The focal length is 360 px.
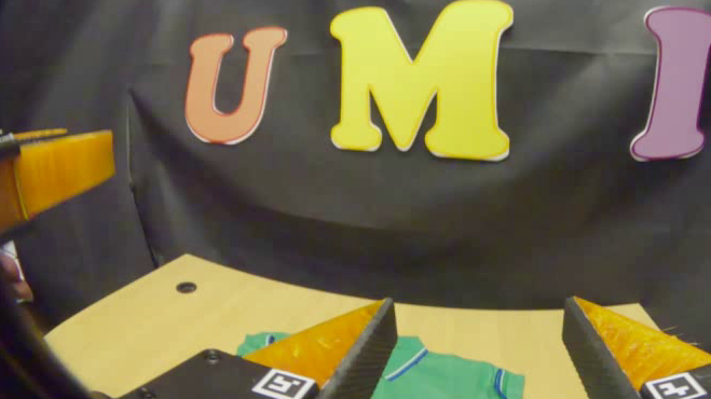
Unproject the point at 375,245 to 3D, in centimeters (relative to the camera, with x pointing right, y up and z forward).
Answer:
(3.8, -10.5, 70.4)

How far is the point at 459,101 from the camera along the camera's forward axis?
536 millimetres

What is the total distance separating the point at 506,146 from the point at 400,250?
31.4 cm

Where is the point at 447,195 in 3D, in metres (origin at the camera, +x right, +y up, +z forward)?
(0.162, 0.007, 0.600)

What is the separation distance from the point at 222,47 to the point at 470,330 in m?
0.877

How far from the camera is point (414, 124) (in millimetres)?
587

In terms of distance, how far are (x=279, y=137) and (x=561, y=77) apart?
0.564 m

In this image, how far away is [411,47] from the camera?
55.4 centimetres

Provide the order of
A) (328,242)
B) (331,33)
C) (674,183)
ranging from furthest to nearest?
(328,242) > (331,33) > (674,183)

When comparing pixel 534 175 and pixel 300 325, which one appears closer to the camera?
pixel 534 175

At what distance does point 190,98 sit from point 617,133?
95.5cm

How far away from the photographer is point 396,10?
1.795ft

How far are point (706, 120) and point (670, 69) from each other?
124mm

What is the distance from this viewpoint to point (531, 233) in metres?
0.564

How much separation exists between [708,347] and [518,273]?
0.468m

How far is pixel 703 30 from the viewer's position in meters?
0.276

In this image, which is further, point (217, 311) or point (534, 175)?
point (217, 311)

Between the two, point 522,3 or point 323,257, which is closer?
point 522,3

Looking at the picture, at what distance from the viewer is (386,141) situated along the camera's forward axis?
626 millimetres

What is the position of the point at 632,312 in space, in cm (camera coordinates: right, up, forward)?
(51.0, -28.7, 49.1)

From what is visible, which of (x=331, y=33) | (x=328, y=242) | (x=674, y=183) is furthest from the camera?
(x=328, y=242)

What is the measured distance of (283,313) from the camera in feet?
2.158

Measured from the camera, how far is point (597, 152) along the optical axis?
1.484ft
